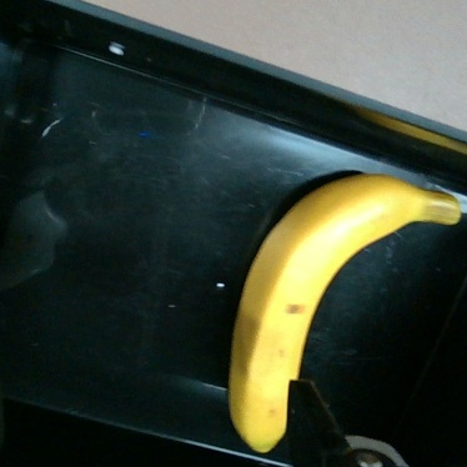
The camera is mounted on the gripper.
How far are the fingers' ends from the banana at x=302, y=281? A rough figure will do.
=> That's about 13 cm.
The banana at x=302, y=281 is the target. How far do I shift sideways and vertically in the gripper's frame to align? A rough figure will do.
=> Go 8 cm right and 2 cm up.
